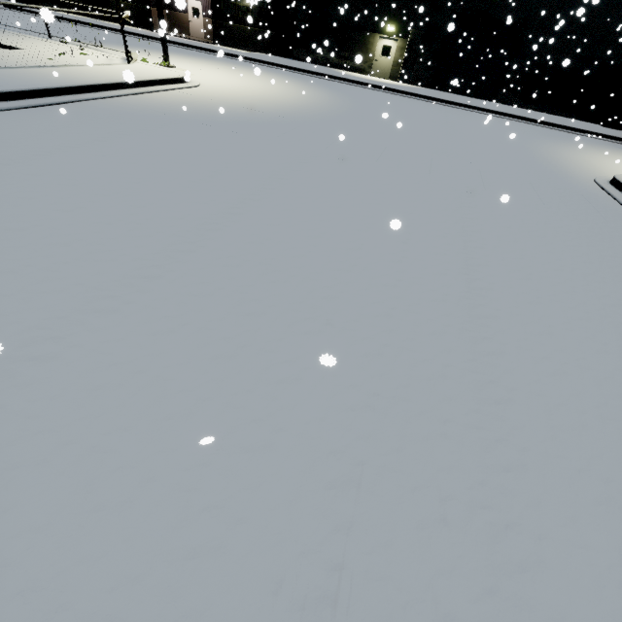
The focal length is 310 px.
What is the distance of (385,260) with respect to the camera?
4.46 metres

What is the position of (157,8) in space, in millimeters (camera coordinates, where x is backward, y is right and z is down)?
(-12883, -6341, -12541)

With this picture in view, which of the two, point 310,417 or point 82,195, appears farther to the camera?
point 82,195

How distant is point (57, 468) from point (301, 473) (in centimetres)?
157

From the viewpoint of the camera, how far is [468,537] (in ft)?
6.67

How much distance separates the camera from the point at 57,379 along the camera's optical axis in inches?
95.9

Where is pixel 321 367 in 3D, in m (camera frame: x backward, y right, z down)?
(-2.89, 0.09, 0.53)

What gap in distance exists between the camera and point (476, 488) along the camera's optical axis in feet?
7.48

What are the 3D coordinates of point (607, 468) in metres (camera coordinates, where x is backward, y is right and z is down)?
(-2.55, 2.43, 1.29)

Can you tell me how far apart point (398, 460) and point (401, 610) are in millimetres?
842

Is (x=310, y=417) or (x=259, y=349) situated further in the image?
(x=259, y=349)

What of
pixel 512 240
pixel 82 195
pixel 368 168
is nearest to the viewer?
pixel 82 195

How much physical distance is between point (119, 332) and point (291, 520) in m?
2.17

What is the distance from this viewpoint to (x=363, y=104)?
15.1 metres

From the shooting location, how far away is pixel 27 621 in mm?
1500

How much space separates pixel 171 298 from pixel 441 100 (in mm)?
23080

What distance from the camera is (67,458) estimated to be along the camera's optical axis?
2.04m

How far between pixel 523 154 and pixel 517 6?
1785 cm

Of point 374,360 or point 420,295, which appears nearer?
point 374,360

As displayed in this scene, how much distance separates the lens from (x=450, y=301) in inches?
156

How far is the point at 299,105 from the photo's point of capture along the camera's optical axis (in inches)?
491

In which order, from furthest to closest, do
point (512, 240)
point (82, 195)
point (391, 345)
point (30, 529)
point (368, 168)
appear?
point (368, 168), point (512, 240), point (82, 195), point (391, 345), point (30, 529)

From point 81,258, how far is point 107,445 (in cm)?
244
